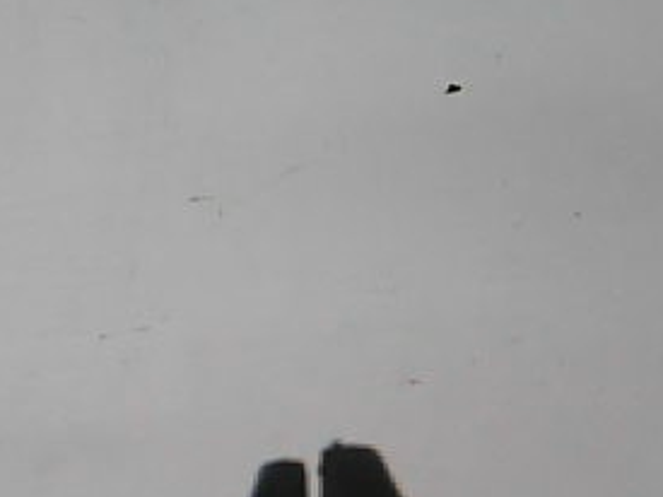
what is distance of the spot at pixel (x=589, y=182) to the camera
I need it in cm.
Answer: Close to 39.0 centimetres.
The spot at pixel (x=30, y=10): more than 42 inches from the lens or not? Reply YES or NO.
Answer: NO
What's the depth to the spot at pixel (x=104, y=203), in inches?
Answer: The spot at pixel (x=104, y=203) sits about 15.4 inches away.
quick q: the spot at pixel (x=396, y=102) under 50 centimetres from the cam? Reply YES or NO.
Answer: YES
